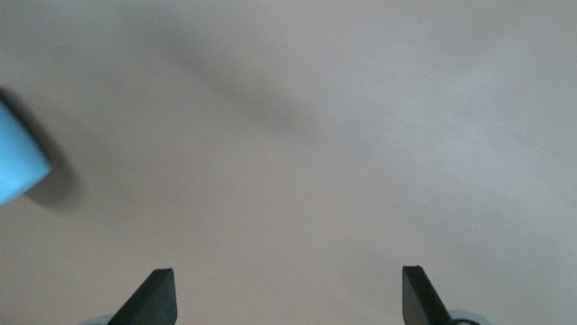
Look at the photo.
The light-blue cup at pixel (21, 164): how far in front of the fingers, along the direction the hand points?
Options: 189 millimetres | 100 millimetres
189 millimetres

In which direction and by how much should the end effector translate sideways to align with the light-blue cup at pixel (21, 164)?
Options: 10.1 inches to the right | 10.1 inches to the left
10.1 inches to the left

